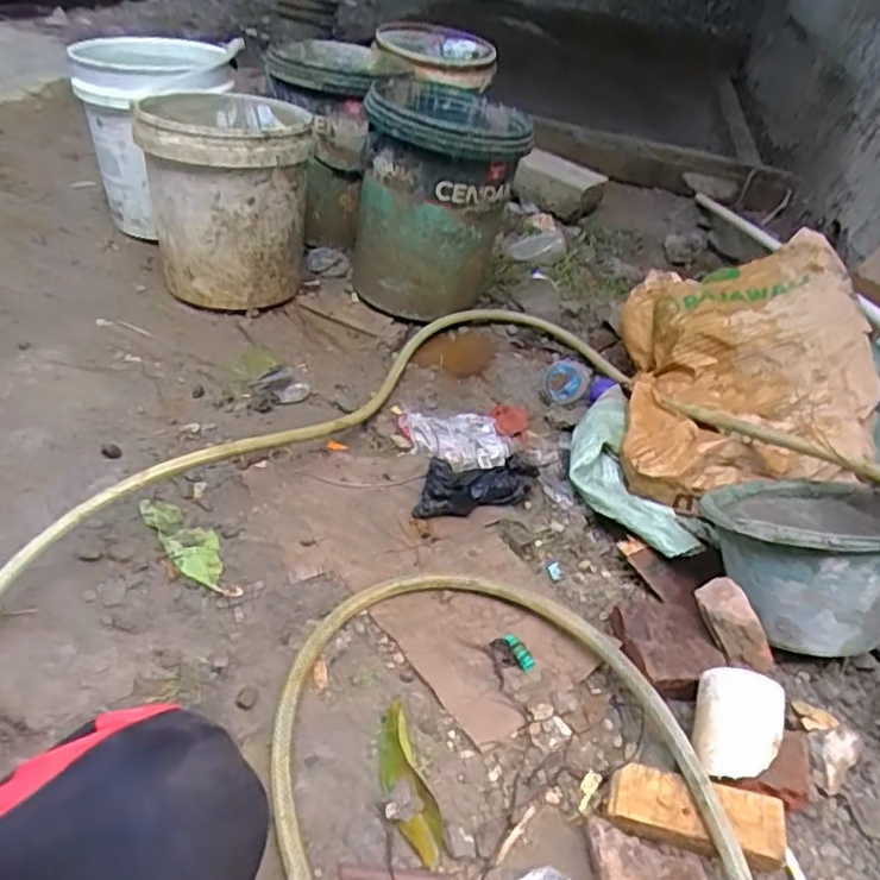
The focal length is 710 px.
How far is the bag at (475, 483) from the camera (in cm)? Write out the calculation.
Edges: (422, 486), (534, 483)
True size ≈ 16.4 cm
Size in the image = sqrt((534 - 422)^2 + (486 - 483)^2) = 112 px
Distance = focal length * true size / size in the image = 710 * 16.4 / 112 = 104.0 cm
